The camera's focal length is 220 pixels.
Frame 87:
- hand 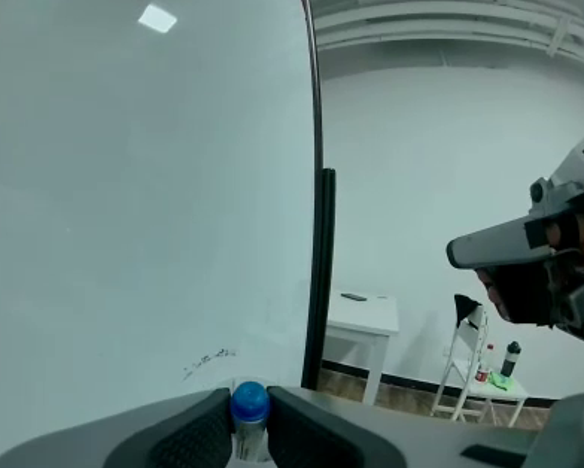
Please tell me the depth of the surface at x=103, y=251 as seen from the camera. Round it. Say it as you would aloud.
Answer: eight centimetres
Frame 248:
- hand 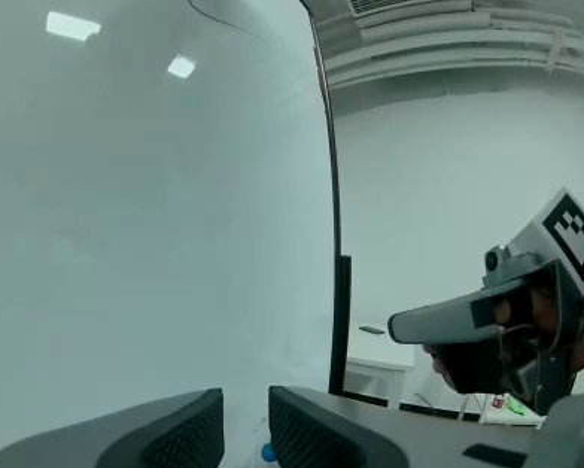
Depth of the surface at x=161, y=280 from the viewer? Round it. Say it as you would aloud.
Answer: twelve centimetres
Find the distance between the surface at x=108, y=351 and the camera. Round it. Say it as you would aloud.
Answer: eight centimetres
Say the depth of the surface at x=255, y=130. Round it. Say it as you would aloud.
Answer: twenty-one centimetres
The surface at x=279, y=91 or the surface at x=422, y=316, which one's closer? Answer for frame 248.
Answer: the surface at x=422, y=316
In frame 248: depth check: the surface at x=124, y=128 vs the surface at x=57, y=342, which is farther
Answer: the surface at x=124, y=128
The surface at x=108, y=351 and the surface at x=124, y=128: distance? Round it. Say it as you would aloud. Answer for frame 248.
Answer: twelve centimetres
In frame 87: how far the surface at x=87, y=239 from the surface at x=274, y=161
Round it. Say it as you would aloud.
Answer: seventeen centimetres
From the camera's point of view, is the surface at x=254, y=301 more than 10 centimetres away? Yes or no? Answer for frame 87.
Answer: yes
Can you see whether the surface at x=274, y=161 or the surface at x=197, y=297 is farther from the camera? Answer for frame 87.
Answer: the surface at x=274, y=161
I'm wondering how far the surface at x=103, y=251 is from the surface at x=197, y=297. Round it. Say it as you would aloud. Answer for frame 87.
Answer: six centimetres
